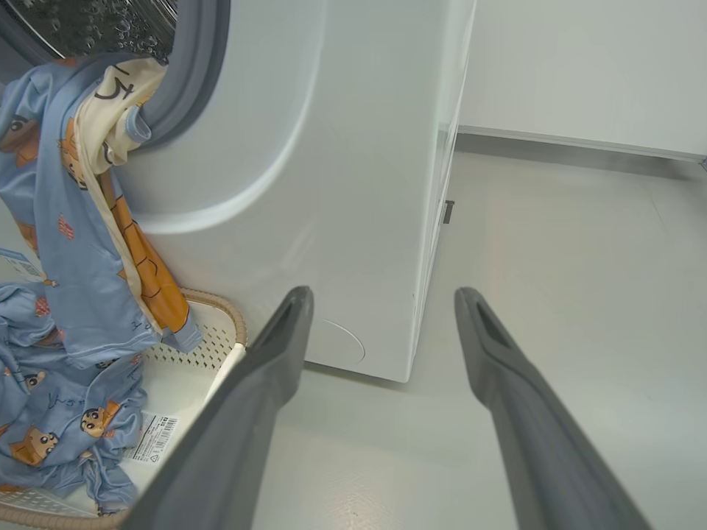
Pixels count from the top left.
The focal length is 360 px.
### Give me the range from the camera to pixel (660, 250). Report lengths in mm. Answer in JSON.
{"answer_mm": 636}

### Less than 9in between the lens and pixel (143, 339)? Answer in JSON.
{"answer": false}

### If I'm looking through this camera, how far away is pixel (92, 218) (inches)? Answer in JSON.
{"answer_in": 13}

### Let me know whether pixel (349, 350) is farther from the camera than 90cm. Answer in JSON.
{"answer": false}

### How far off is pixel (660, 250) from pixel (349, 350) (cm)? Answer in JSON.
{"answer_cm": 63}

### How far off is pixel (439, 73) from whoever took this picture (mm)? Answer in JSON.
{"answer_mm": 204}

